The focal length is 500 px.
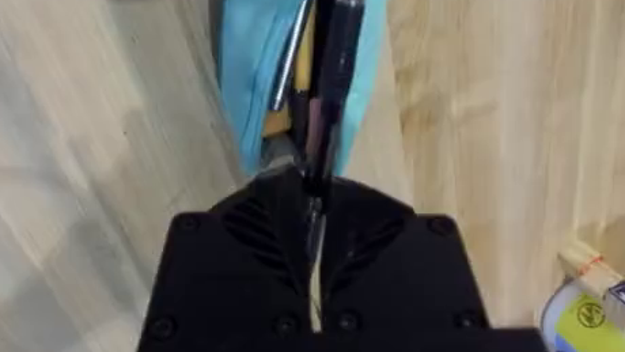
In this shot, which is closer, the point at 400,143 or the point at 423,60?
the point at 423,60

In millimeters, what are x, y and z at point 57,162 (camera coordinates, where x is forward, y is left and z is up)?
(313, 161, 9)

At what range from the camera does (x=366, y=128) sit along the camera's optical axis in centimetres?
38.0

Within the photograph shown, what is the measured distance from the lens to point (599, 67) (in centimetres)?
43.4

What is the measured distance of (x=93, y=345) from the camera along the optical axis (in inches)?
15.34

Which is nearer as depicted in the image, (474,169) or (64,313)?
(64,313)

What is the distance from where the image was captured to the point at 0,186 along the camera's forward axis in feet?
1.010

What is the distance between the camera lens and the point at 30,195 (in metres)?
0.317

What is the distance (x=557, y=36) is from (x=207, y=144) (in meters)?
0.294

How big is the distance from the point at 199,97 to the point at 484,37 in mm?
220

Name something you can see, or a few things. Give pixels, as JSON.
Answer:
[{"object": "bag", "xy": [302, 23]}, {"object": "dark pen", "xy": [338, 44]}]

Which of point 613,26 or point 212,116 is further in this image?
point 613,26

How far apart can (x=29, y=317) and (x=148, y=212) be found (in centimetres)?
11.5

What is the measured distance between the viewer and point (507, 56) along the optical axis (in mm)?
393

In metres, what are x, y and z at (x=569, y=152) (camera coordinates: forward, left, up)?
(0.473, -0.245, 0.022)

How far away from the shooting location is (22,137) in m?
0.298

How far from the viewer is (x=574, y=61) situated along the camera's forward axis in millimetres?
420

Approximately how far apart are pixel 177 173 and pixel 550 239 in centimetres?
39.4
